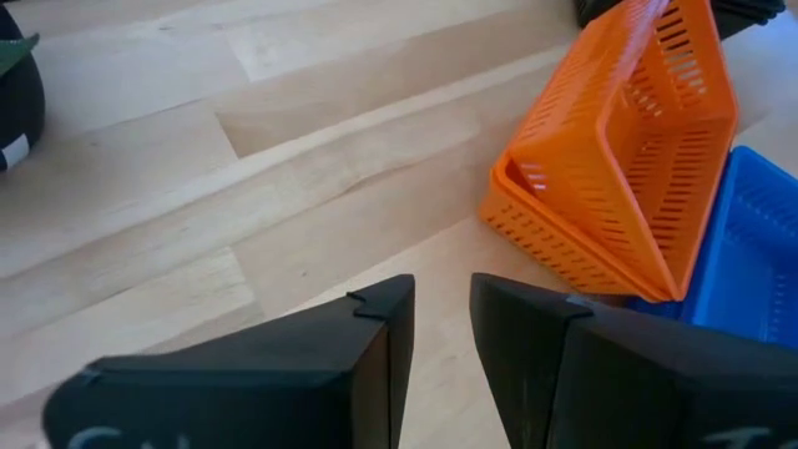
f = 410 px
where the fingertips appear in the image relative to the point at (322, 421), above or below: Above
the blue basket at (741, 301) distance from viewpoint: 28.3 centimetres
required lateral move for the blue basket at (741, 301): Right
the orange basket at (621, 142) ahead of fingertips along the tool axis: 21.9 centimetres
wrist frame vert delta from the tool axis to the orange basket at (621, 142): 1.2 centimetres up
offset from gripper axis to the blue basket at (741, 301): 23.0 centimetres to the right and 9.0 centimetres down
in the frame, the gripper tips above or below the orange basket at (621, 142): Below
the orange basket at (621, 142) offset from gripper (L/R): 15.9 centimetres to the right
